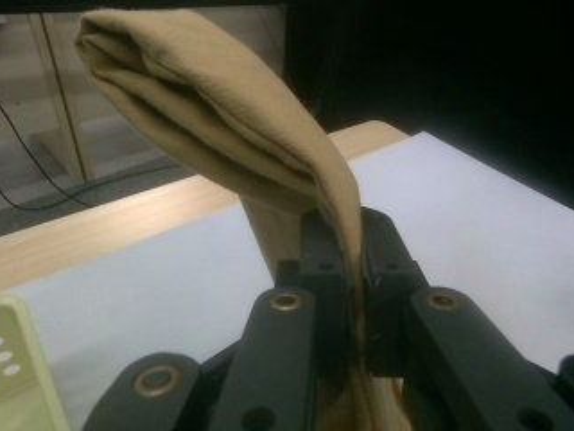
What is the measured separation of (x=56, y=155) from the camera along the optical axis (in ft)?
4.932

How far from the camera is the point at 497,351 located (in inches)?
2.22

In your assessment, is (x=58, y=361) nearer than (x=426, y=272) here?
Yes

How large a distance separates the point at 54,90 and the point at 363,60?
103.6cm

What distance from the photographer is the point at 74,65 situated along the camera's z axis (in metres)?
1.286

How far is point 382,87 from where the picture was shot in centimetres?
131.0

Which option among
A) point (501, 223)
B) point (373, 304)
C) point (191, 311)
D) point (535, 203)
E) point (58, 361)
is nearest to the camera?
point (373, 304)

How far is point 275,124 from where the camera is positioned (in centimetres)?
9.3

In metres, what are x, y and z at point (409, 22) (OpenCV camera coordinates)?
(0.366, -0.573, 1.135)

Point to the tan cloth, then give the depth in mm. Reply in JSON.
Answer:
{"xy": [221, 115], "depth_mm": 97}

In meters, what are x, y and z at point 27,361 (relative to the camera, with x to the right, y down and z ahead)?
(-0.176, 0.099, 0.271)

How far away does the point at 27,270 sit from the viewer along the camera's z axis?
38.8cm

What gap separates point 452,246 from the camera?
452 mm

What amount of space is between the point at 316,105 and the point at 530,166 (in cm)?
98.8

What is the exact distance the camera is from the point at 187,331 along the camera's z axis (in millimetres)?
333

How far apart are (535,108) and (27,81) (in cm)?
138.1

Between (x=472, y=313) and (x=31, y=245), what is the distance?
458mm

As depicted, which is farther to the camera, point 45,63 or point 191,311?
point 45,63
